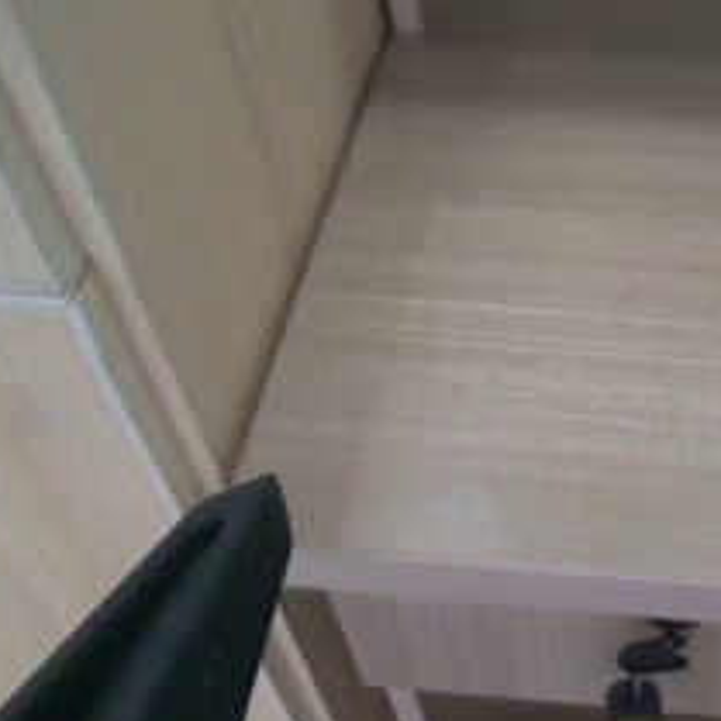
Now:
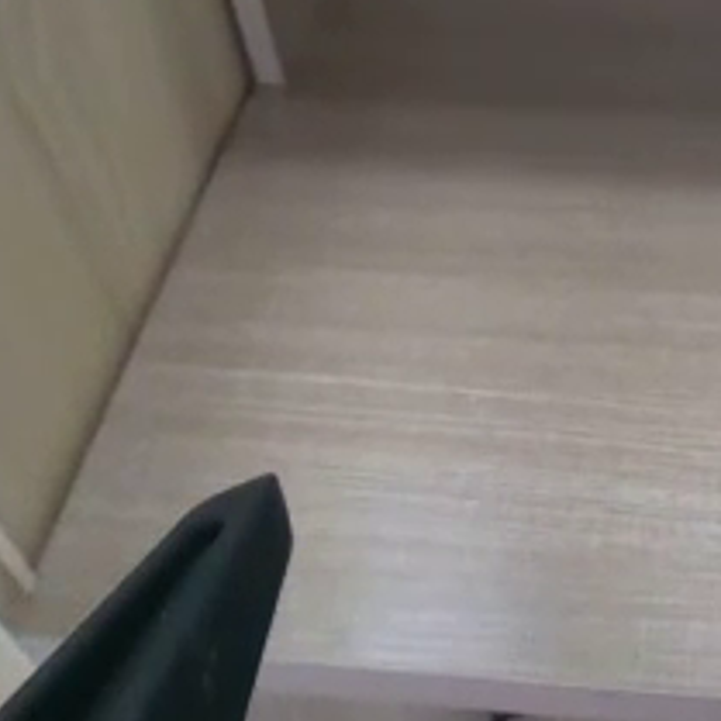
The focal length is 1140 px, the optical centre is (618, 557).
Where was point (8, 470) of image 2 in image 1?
[208, 386]
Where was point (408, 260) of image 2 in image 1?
[558, 198]
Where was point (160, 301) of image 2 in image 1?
[323, 235]
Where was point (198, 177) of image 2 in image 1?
[348, 120]
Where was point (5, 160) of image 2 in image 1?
[216, 84]
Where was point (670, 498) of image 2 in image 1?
out of view
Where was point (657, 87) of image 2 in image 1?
out of view
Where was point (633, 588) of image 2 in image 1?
out of view
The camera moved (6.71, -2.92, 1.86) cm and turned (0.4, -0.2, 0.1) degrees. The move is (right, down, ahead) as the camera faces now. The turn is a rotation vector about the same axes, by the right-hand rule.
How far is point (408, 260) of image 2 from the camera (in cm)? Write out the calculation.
In image 1: (558, 198)
Lens distortion: small
Corrected for the turn = (558, 198) rotated by (-0.4, 0.2, -0.1) degrees = (561, 207)
Shift in x = 561 - 408 = 153 px
Pixels from centre = 561 - 618 = -57 px
Depth = (focal length * move right - pixels from centre * move ahead) / shift = (1140 * 6.71 - (-57) * 1.86) / 153 = (7649.4 - (-106.02)) / 153 = 7755.42 / 153 = 50.7 cm
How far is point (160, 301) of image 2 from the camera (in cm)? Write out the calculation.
In image 1: (323, 235)
Lens distortion: small
Corrected for the turn = (323, 235) rotated by (-0.4, 0.2, -0.1) degrees = (327, 244)
Shift in x = 327 - 160 = 167 px
Pixels from centre = 327 - 618 = -291 px
Depth = (focal length * move right - pixels from centre * move ahead) / shift = (1140 * 6.71 - (-291) * 1.86) / 167 = (7649.4 - (-541.26)) / 167 = 8190.66 / 167 = 49.0 cm
